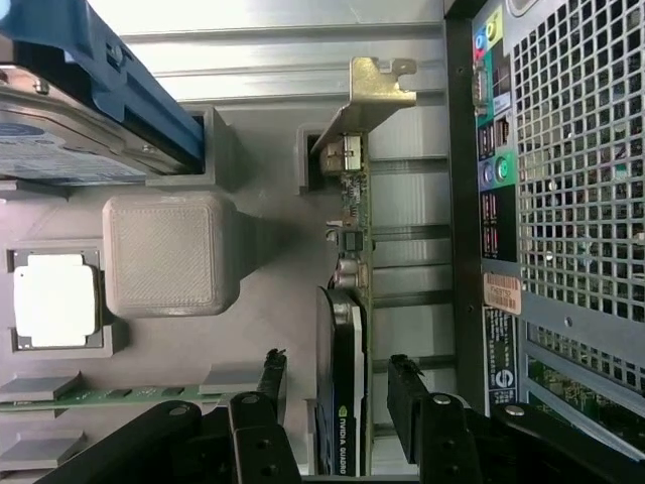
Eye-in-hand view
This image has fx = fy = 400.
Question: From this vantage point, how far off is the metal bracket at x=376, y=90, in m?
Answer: Maybe 0.109m.

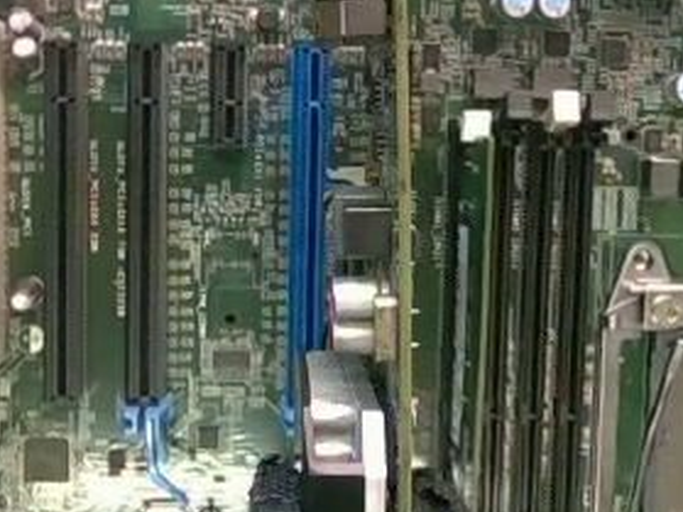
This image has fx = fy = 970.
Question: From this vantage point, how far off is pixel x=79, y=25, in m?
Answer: Maybe 0.236m.

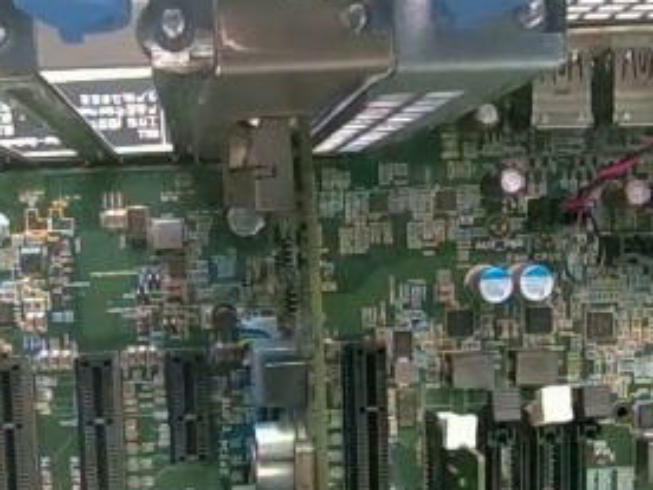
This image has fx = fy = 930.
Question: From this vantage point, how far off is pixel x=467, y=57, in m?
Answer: Maybe 0.111m.

